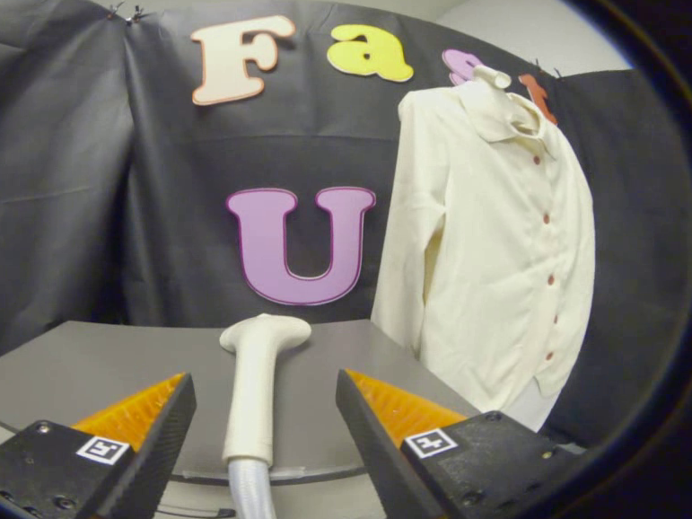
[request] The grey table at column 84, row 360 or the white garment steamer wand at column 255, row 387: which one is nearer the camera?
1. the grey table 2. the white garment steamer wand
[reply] 2.
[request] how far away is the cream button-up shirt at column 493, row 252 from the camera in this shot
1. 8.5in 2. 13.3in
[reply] 2.
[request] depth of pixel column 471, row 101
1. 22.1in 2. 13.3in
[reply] 2.
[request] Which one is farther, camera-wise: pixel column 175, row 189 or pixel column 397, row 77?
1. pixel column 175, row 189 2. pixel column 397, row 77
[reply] 2.
